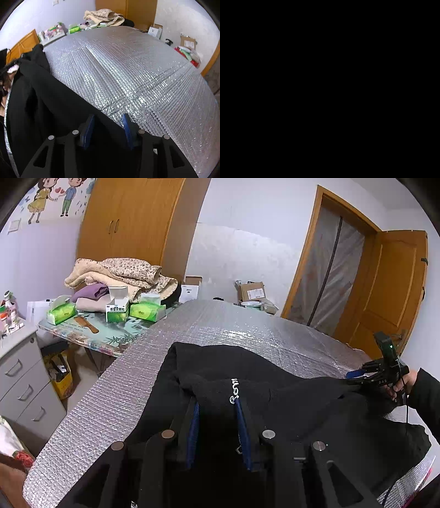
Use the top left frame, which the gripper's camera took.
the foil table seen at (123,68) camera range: 0.17 metres
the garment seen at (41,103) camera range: 0.12 metres
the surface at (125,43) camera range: 0.24 metres
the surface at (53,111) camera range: 0.12 metres
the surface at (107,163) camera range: 0.08 metres
